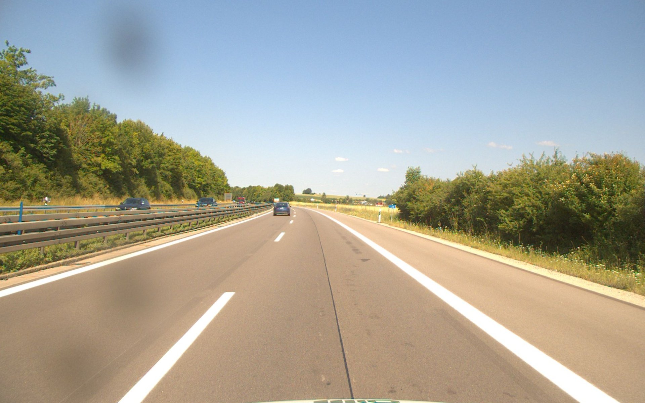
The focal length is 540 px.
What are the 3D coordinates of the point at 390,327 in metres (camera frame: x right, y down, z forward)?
(0.77, 1.50, 6.59)

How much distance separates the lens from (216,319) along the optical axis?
7.02 meters

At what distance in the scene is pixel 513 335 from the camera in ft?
21.0

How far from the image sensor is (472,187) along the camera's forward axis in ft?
96.9

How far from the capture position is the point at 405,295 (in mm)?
8992

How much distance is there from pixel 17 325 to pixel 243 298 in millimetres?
3150

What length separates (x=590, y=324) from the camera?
22.6ft

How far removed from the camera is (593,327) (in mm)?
6775

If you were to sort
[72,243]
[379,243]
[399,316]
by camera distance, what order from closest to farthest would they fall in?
[399,316] → [72,243] → [379,243]

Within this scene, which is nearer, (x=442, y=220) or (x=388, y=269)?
(x=388, y=269)

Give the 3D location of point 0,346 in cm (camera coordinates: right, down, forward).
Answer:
(-347, 149, 575)

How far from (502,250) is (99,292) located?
43.4 feet

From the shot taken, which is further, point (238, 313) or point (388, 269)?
point (388, 269)

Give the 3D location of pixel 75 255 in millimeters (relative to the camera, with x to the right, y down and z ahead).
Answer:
(-6565, 1412, 14100)

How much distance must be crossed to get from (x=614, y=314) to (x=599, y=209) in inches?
389

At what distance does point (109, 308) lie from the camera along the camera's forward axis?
7607mm

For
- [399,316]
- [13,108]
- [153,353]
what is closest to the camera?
[153,353]

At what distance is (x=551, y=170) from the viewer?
64.8ft

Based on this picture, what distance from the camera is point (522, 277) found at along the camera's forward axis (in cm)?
1150

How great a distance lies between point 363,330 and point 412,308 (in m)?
1.58

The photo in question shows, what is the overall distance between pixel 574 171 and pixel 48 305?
15.6 metres

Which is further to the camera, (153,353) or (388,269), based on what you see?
(388,269)

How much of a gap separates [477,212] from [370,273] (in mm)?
17205
